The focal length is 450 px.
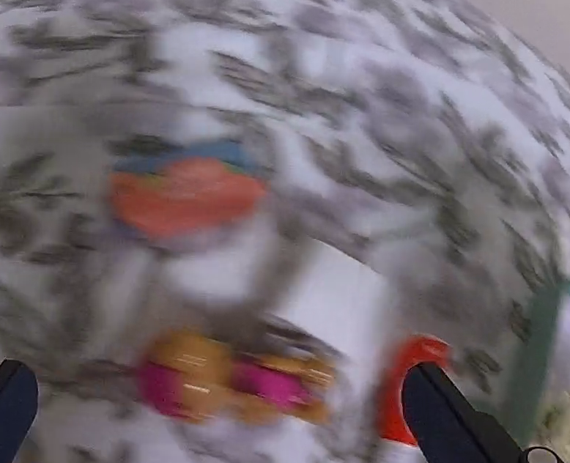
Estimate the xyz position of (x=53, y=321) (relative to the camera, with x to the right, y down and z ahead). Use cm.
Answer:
(-10.4, 4.1, 18.2)

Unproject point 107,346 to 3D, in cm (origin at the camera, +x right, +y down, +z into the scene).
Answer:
(-7.8, 5.2, 18.4)

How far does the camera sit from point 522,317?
0.244 metres

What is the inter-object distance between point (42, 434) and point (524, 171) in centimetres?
33.0

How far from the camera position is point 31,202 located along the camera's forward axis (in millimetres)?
199

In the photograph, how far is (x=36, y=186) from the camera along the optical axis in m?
0.203

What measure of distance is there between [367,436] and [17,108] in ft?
0.819

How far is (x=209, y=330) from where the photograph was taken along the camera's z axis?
0.199 meters

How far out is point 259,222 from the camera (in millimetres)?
226

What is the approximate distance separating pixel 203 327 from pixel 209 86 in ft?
0.455

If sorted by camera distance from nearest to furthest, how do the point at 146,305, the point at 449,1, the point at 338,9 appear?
the point at 146,305 → the point at 338,9 → the point at 449,1

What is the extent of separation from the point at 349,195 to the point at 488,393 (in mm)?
136

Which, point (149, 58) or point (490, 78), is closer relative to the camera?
point (149, 58)

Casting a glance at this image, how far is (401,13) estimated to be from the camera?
323mm

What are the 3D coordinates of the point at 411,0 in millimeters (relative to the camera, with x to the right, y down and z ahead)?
(113, -193, 335)

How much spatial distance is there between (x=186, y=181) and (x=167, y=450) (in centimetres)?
12.2

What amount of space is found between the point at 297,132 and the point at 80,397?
0.178 m

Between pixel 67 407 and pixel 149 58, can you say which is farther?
pixel 149 58

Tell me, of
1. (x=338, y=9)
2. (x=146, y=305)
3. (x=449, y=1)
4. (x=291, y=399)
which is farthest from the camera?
(x=449, y=1)

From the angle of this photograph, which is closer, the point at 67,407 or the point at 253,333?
the point at 67,407

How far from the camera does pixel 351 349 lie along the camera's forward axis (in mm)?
183

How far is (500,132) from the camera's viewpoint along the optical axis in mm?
294

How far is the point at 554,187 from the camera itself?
29.1cm
